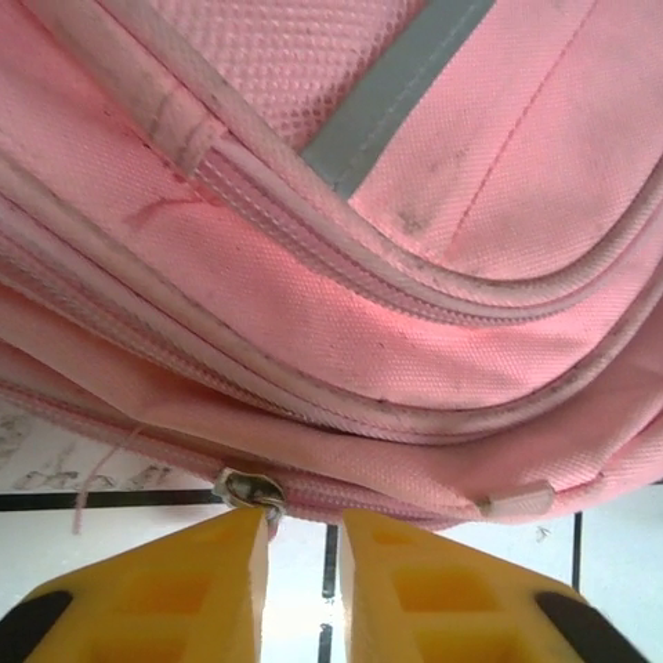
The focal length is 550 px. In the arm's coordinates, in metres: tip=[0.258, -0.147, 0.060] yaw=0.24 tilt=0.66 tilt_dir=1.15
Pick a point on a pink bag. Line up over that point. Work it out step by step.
Pink bag: at (355, 314)
Where the gripper would land: (281, 519)
Offset right in the picture ≈ 0.004 m
Offset up in the picture ≈ 0.038 m
Picture right, in the arm's axes = (cos(yaw), sin(yaw)) = (cos(0.24), sin(0.24)) = (0.971, 0.238)
Picture up, in the arm's axes = (-sin(yaw), cos(yaw)) = (-0.238, 0.971)
Move = offset right × picture right + offset up × picture up = 0.004 × (0.971, 0.238) + 0.038 × (-0.238, 0.971) = (-0.005, 0.038) m
Target = tip + move = (0.258, -0.147) + (-0.005, 0.038) = (0.253, -0.109) m
Length of the move = √((-0.005)² + 0.038²) = 0.038 m
Lined up already (within 0.02 m)? 0.038 ≥ 0.02, so no
